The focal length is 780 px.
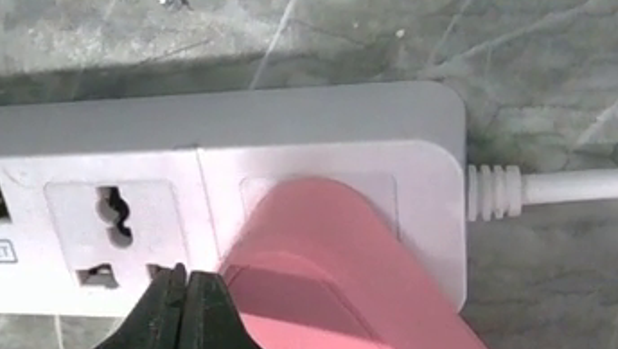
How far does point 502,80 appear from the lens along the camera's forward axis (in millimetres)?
186

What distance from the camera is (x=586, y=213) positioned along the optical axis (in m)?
0.199

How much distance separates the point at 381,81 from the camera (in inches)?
7.50

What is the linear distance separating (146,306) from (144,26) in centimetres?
9.6

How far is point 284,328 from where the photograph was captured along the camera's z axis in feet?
0.500

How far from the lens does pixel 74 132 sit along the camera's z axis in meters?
0.188

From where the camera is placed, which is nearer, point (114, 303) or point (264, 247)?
point (264, 247)

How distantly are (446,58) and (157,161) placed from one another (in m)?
0.071

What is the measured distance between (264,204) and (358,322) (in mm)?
33

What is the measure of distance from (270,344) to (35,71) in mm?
102

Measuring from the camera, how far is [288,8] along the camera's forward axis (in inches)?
7.27

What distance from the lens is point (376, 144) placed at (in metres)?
0.168

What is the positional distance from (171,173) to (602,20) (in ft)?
0.327

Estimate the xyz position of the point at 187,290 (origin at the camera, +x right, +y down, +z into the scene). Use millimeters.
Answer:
(-20, 19, 127)

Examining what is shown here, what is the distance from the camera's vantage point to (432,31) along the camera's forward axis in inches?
7.18

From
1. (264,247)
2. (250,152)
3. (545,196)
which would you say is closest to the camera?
(264,247)

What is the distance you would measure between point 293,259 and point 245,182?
32 millimetres

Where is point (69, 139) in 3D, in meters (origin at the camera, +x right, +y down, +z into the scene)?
(-0.058, -0.009, 0.184)

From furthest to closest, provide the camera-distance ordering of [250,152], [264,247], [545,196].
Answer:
[545,196] → [250,152] → [264,247]

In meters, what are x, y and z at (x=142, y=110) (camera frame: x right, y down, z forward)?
(-0.042, -0.016, 0.192)

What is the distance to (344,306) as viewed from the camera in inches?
5.85

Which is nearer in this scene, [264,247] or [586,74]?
[264,247]
